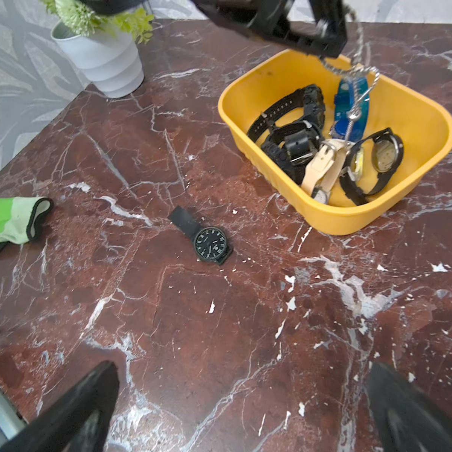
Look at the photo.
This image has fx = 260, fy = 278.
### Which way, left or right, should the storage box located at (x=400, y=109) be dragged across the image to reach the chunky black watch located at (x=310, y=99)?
left

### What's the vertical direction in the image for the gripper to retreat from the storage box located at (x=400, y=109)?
down

